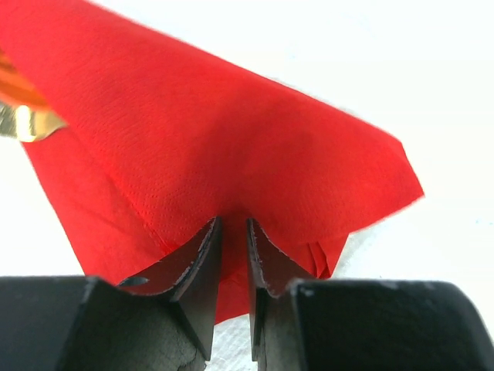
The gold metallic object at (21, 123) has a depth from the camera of 13.1 centimetres.
